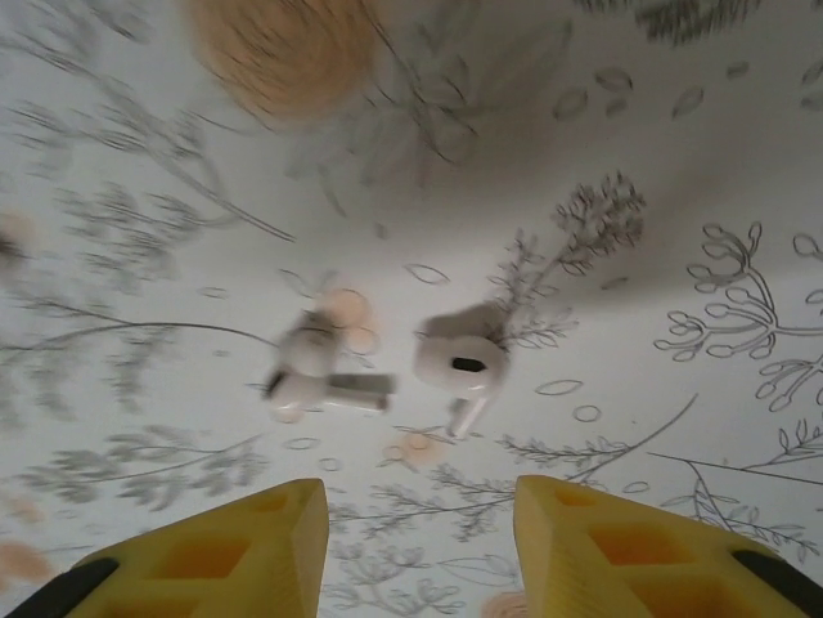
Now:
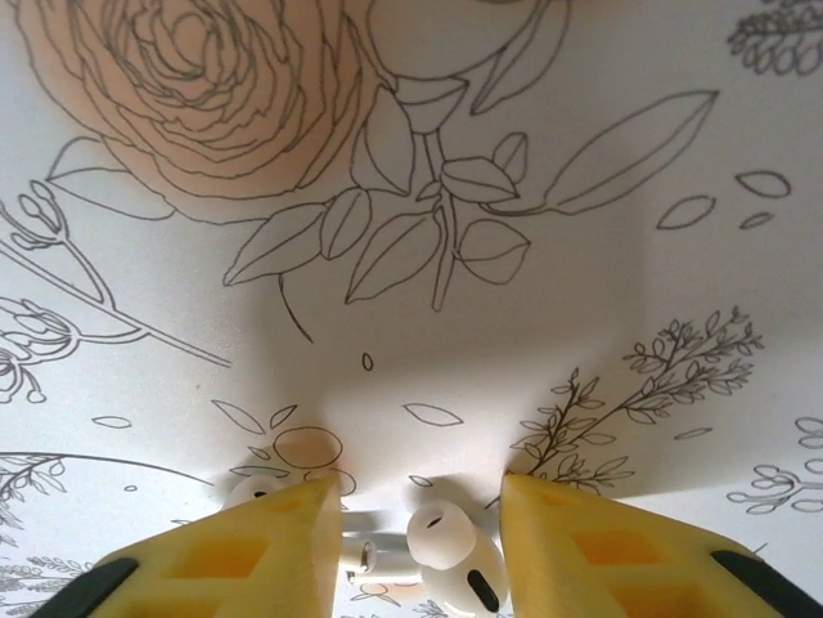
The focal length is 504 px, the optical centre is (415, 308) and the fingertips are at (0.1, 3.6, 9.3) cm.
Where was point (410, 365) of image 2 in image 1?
[409, 232]
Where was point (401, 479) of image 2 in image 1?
[410, 334]
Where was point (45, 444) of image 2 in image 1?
[169, 315]
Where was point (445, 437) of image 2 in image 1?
[438, 293]
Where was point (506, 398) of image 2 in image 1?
[475, 257]
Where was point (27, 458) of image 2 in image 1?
[157, 329]
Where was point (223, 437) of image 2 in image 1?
[286, 302]
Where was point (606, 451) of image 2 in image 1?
[554, 302]
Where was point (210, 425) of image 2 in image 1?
[278, 292]
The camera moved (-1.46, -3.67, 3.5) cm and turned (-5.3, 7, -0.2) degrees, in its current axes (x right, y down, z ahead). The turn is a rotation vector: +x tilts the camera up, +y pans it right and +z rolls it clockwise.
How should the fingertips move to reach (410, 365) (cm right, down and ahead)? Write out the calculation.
Same point in image 1: (409, 232)
Lens distortion: small
With the camera's turn undone = (409, 232) rotated by (5.3, -7, 0.2) degrees = (347, 182)
Disparity in y = 182 - 365 = -183 px
Pixels from centre = 182 - 308 = -126 px
Depth = (focal length × move down - pixels from centre × move ahead) / disparity = (504 × (-3.67) - (-126) × 3.5) / (-183) = (-1849.68 - (-441)) / (-183) = -1408.68 / (-183) = 7.7 cm
Right of the camera = (x - centre x) × depth / focal length = (410 - 415) × 7.7 / 504 = -0.1 cm
Down from the camera = (y - centre y) × depth / focal length = (365 - 308) × 7.7 / 504 = 0.9 cm
Offset = (right, down, depth) - fingertips = (-0.1, 0.9, 7.7) - (0.1, 3.6, 9.3) = (-0.2, -2.7, -1.6) cm
Between the fingers? no
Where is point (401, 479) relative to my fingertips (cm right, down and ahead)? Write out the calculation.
Same point in image 1: (410, 334)
Lens distortion: small
With the camera's turn undone = (410, 334) rotated by (5.3, -7, 0.2) degrees = (348, 287)
Disparity in y = 287 - 479 = -192 px
Pixels from centre = 287 - 308 = -21 px
Depth = (focal length × move down - pixels from centre × move ahead) / disparity = (504 × (-3.67) - (-21) × 3.5) / (-192) = (-1849.68 - (-73.5)) / (-192) = -1776.18 / (-192) = 9.3 cm
Right of the camera = (x - centre x) × depth / focal length = (401 - 415) × 9.3 / 504 = -0.3 cm
Down from the camera = (y - centre y) × depth / focal length = (479 - 308) × 9.3 / 504 = 3.2 cm
Offset = (right, down, depth) - fingertips = (-0.3, 3.2, 9.3) - (0.1, 3.6, 9.3) = (-0.4, -0.4, 0.0) cm
Between the fingers? yes
